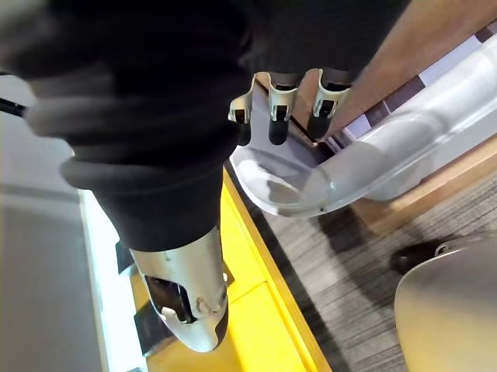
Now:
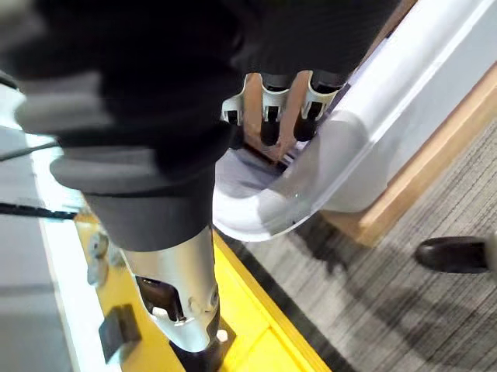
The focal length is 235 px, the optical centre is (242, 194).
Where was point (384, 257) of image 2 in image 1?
[390, 247]
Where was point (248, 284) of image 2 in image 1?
[254, 239]
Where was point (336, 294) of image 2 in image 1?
[333, 268]
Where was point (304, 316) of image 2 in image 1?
[297, 279]
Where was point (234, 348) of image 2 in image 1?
[231, 289]
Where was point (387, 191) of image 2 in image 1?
[419, 187]
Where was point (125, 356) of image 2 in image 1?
[136, 272]
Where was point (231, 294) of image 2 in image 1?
[238, 244]
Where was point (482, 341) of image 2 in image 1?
hidden
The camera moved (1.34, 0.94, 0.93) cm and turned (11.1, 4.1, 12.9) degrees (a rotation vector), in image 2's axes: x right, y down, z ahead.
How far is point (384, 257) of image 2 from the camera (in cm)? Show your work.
Match in image 1: (390, 247)
Lens distortion: small
With the camera's turn undone = (390, 247) rotated by (-11.1, -4.1, -12.9) degrees = (387, 260)
Parallax in x = 387 - 384 = 3 px, too small to triangulate
Estimated depth ~ 54.7 cm
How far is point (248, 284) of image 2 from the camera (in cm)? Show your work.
Match in image 1: (254, 239)
Lens distortion: small
With the camera's turn undone = (254, 239) rotated by (-11.1, -4.1, -12.9) degrees = (253, 286)
Parallax in x = 253 - 248 = 5 px, too small to triangulate
Estimated depth ~ 50.8 cm
